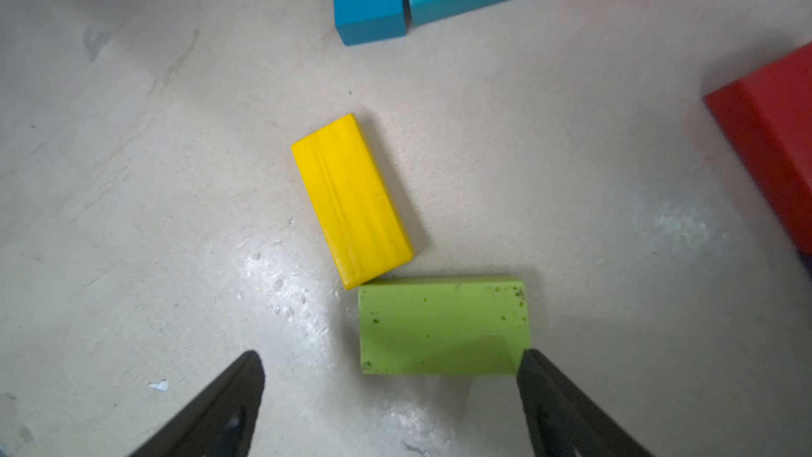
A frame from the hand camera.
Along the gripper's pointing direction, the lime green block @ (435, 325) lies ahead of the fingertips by 0.016 metres.
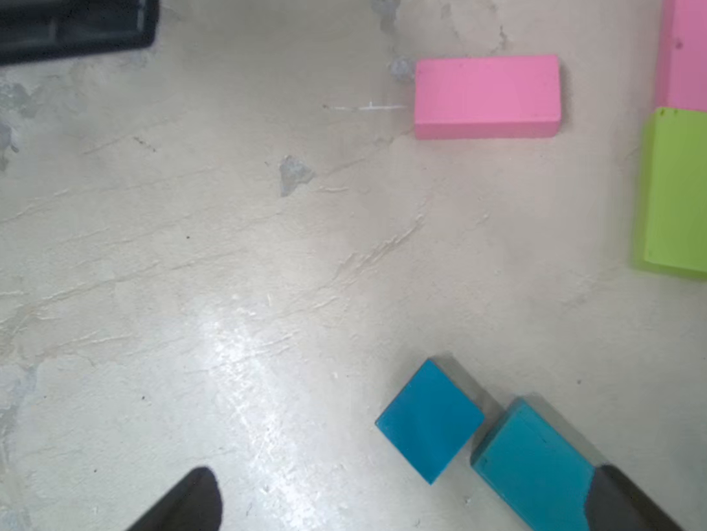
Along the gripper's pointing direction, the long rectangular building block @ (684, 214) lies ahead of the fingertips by 0.092 metres.
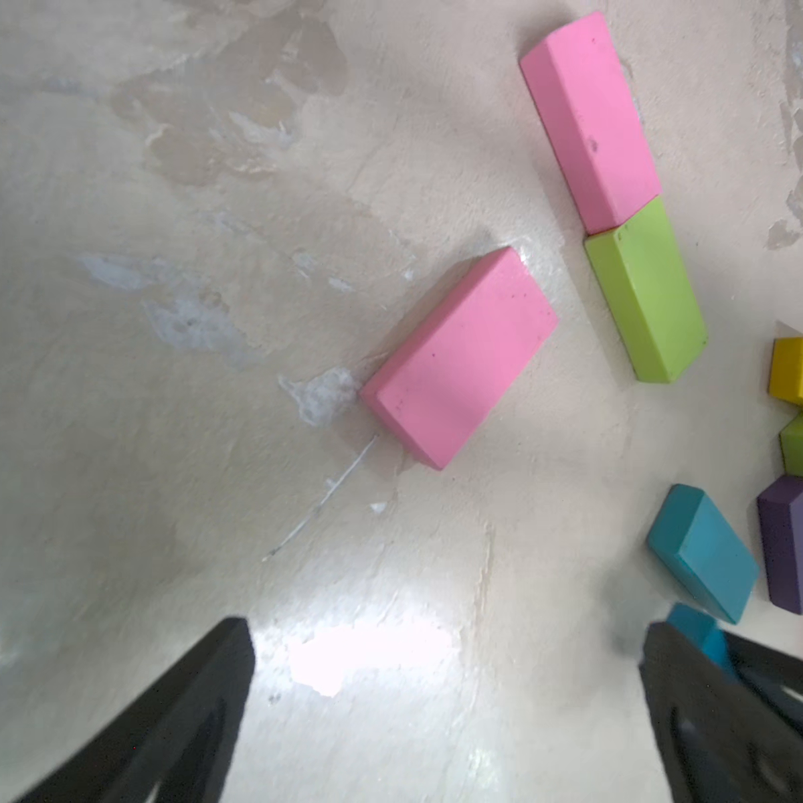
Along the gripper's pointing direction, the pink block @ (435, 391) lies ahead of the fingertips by 0.044 metres.
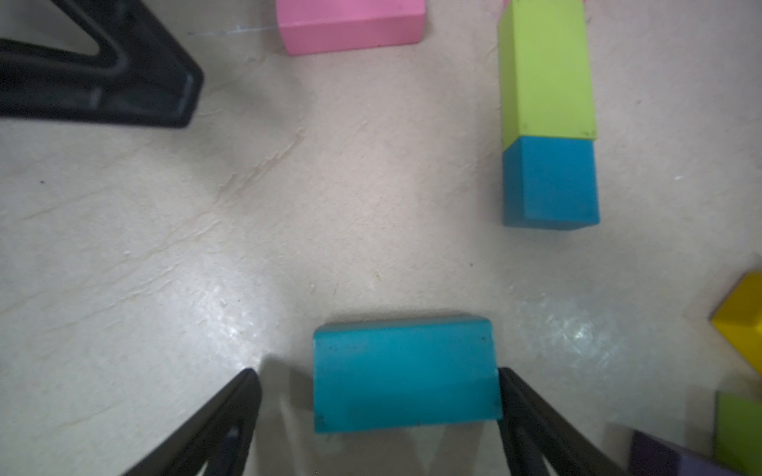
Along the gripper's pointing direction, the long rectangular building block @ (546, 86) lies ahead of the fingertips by 0.056 metres.
